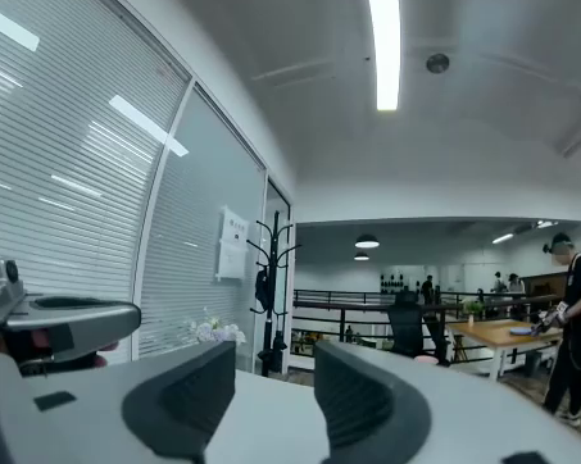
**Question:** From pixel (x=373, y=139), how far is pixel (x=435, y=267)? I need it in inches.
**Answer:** ~157.9in

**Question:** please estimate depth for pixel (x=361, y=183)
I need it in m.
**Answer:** It's 2.748m away.

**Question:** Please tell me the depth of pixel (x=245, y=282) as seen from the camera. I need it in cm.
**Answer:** 144.3cm, roughly.

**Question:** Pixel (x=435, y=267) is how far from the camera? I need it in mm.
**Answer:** The depth is 4644mm.

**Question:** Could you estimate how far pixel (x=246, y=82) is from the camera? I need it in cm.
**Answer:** 161.0cm.

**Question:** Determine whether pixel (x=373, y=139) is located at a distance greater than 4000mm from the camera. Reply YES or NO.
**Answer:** NO.

